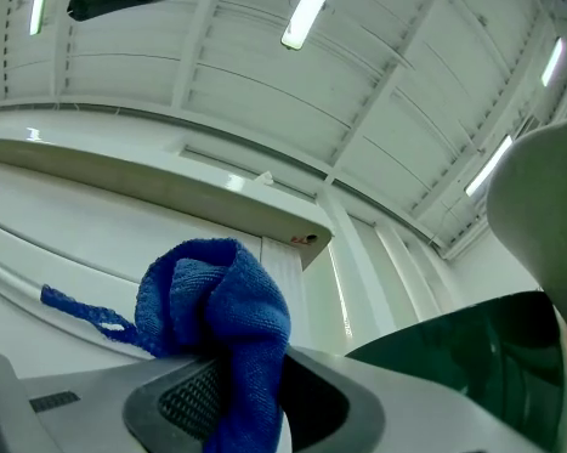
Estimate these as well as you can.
How far back is the spot at 344,168 relative to the spot at 239,328, as seen by the camera? Answer in inches. Tell me briefly.
Roughly 87.3 inches farther from the camera.
Verify: the spot at 136,140 has smaller depth from the camera than the spot at 124,214.
no
I'm wondering how far the spot at 239,328 is from the spot at 187,170. Answer in inches. Tell me briefly.
6.3 inches
Which is farther away in this picture, the spot at 187,170 or the spot at 260,375? Tell me briefly.
Probably the spot at 187,170.
Give the depth of the spot at 316,275 relative to the camera. Answer in inches. Tell me briefly.
That's 49.8 inches.
Using depth, how far is the spot at 316,275 from the spot at 136,140? Answer in inches. Tell me briefly.
Straight line: 70.2 inches.
